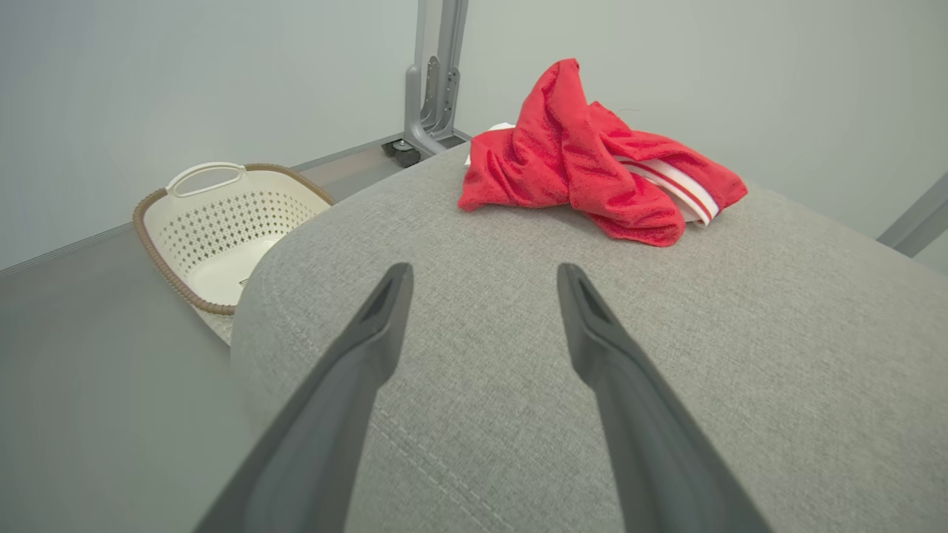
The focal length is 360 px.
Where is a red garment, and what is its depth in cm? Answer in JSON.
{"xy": [571, 160], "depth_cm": 26.5}
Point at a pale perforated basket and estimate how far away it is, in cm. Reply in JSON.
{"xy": [209, 228], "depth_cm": 60.4}
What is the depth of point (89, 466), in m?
0.379
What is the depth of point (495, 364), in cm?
19.7
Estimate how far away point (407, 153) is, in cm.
96.5
